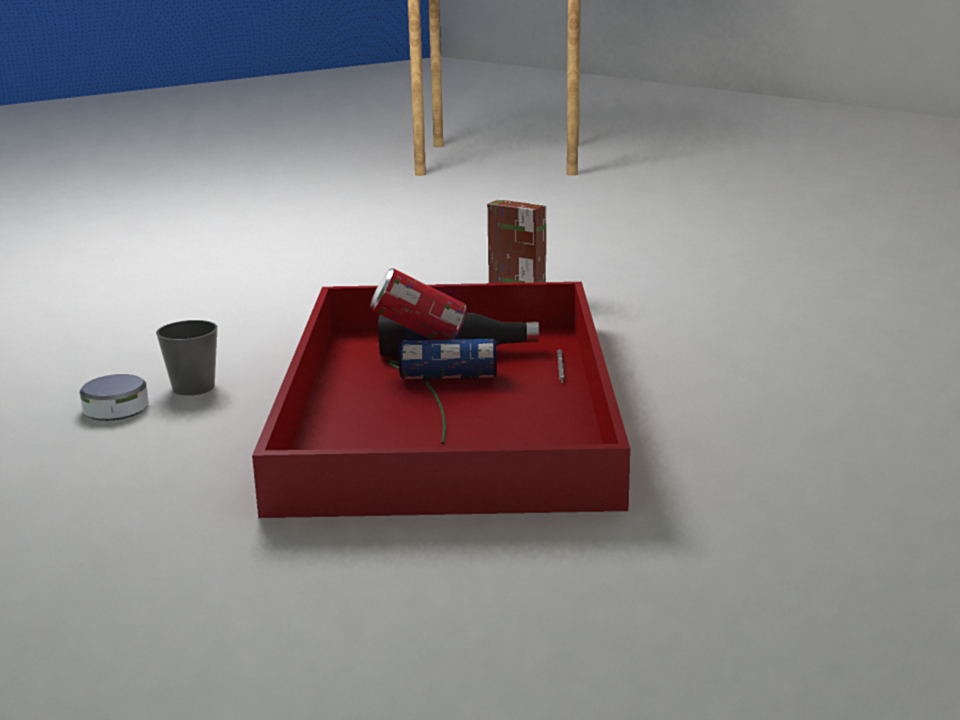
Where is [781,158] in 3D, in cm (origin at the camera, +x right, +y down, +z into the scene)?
(78.4, -52.4, 301.5)

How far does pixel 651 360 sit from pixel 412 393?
0.357 m

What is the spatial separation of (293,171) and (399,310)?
4.915 feet

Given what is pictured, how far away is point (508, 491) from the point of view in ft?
4.076

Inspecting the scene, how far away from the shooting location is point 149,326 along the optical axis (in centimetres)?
185.6

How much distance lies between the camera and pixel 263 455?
1226 millimetres

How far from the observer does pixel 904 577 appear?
1117mm

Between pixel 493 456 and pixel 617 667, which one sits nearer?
pixel 617 667

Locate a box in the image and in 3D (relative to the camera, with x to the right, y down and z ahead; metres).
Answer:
(516, 242), at (0.060, -0.192, 1.900)

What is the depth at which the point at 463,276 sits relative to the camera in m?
2.081

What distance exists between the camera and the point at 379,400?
154.5cm

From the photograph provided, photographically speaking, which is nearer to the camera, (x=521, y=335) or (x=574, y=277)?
(x=521, y=335)

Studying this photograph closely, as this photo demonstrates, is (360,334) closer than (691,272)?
Yes

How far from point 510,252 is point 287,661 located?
1.027m

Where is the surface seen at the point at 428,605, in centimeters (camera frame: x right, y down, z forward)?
(-4.8, 23.0, 108.7)

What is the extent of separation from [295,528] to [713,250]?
1.232 m

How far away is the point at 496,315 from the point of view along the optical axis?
1.792 meters

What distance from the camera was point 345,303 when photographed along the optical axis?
5.855ft
